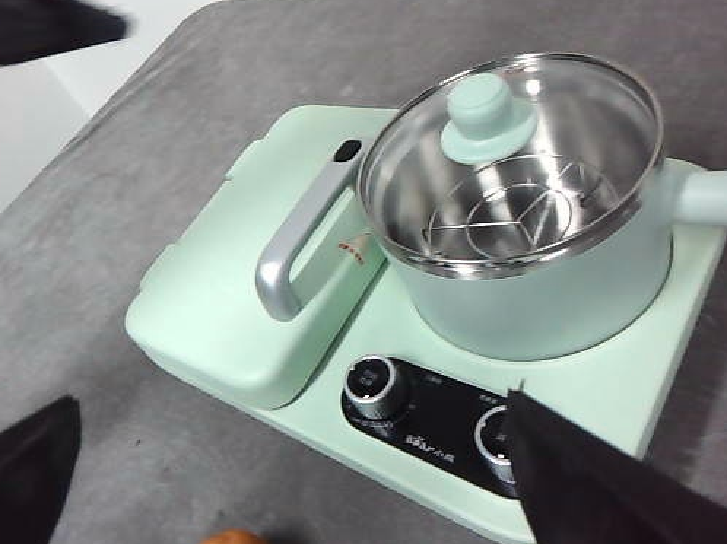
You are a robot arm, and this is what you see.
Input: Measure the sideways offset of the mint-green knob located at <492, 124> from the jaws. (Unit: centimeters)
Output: right: 9.8
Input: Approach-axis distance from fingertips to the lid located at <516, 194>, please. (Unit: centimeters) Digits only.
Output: 28.4
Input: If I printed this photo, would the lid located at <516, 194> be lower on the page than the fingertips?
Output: no
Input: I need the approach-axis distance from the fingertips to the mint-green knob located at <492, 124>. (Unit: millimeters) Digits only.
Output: 222
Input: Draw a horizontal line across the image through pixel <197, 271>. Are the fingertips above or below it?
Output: below
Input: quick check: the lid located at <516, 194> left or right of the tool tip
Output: right
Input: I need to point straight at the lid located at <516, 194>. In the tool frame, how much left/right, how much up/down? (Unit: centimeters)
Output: right: 13.6, down: 3.8
